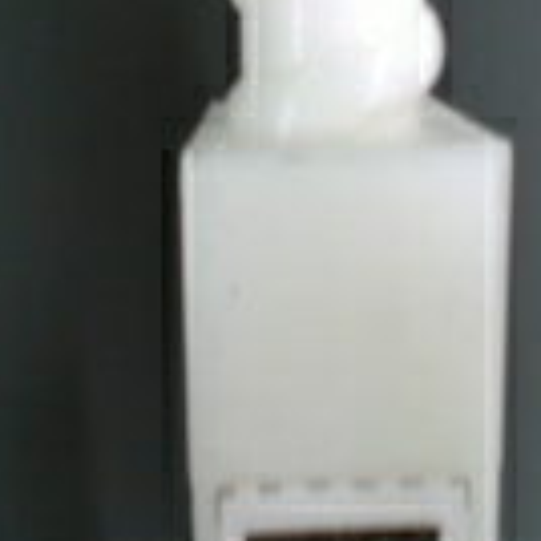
Query: In the actual world, point (470, 54) is how far from point (54, 466)? Use centimetres. Digits only.
Result: 9.2
Query: Does point (46, 393) sit beyond the 7.3 cm mark from the camera? Return a boolean.
Result: True
Query: Next, the distance between point (159, 151) and point (151, 401). Use centimetres. Digits only.
Result: 2.7
Query: Next, the distance between point (538, 296) and point (90, 345). Use centimetres. Digits only.
Result: 8.7
Query: How much distance separates the camera from point (538, 296)? Use centimetres. Digits only.
Result: 12.2
Query: At what distance from the camera does point (90, 345) appear? Use centimetres. Digits only.
Result: 12.5
Query: Let me know the depth of point (470, 54). Use centimetres. Digits only.
Result: 12.0
